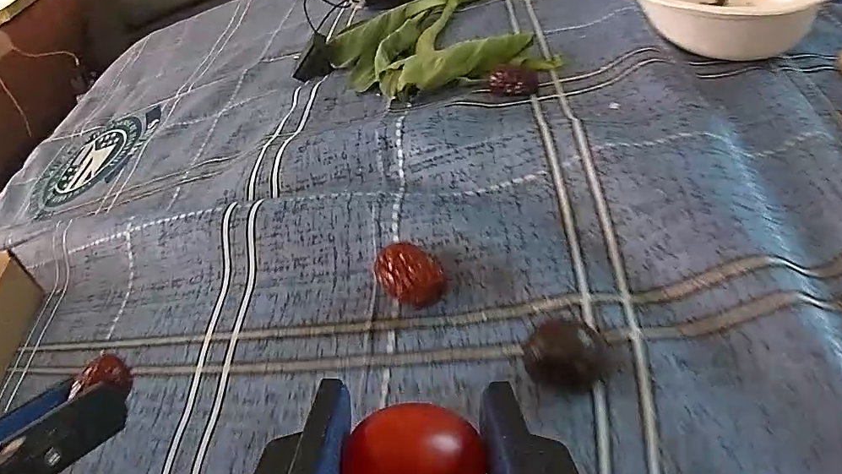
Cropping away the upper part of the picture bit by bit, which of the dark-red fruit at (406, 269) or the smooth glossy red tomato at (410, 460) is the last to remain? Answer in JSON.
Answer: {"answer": "the smooth glossy red tomato"}
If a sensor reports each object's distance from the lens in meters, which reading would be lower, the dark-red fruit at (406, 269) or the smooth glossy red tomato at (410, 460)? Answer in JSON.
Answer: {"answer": "the smooth glossy red tomato"}
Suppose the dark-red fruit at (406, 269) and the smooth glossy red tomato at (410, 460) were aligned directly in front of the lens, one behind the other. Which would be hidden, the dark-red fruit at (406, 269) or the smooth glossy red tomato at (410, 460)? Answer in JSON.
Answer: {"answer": "the dark-red fruit"}
